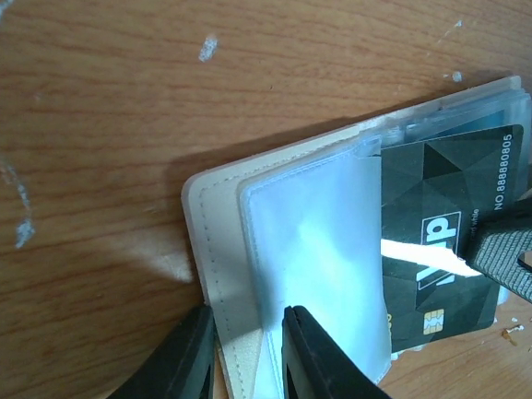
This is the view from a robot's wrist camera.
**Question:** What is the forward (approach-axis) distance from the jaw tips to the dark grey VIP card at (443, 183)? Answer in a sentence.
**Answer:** Along the gripper's pointing direction, the dark grey VIP card at (443, 183) lies ahead of the fingertips by 0.040 meters.

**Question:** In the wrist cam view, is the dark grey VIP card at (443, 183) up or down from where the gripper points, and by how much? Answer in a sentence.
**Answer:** In the wrist view, the vertical jog that puts the tool tip in line with the dark grey VIP card at (443, 183) is 0.025 meters up.

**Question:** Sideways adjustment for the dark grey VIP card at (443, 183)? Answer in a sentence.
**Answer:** The lateral shift required before the jaws line up with the dark grey VIP card at (443, 183) is 0.066 meters to the right.

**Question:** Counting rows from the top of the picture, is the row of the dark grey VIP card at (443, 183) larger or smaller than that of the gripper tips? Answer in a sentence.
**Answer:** The row number is smaller for the dark grey VIP card at (443, 183).

